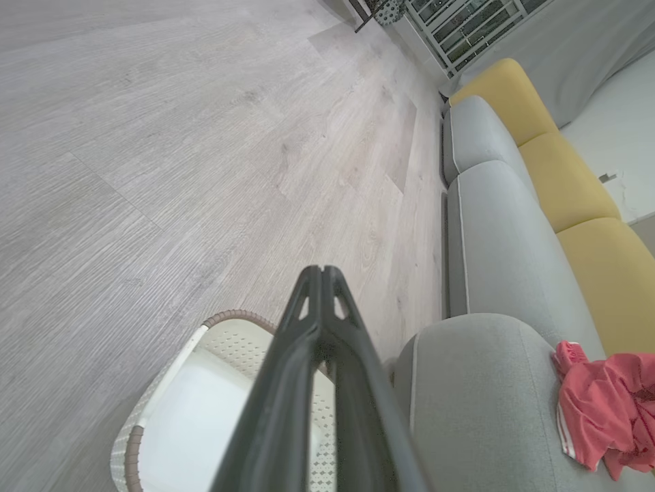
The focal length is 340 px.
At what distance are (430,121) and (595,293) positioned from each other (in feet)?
5.072

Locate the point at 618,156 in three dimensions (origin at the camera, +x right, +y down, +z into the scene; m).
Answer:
(2.111, -0.651, 2.304)

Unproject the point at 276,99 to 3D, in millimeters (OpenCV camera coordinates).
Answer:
(-159, -455, 1014)

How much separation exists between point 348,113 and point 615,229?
1459 millimetres

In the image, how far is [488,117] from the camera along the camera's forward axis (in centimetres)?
213.7

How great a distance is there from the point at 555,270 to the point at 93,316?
1.269 metres

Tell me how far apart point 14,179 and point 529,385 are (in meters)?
0.845

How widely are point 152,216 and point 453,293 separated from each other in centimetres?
100.6

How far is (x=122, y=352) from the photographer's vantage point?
1.483ft

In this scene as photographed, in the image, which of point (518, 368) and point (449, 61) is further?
point (449, 61)

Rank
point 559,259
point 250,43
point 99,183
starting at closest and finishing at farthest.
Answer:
point 99,183
point 250,43
point 559,259

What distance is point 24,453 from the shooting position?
34.5 cm

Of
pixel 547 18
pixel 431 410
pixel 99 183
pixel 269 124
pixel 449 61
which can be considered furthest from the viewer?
pixel 449 61

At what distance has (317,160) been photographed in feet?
3.388

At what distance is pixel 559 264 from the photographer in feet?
3.991

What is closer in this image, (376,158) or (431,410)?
(431,410)

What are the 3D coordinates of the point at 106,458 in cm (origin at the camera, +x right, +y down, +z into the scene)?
(-26.5, 25.4, 39.3)

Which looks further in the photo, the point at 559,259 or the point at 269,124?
the point at 559,259

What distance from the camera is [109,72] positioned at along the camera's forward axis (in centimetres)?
62.5

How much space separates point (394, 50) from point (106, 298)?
288.7 cm

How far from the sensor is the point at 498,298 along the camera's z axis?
3.320ft

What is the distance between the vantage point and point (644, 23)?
260.5cm

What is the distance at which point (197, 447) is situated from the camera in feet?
1.391
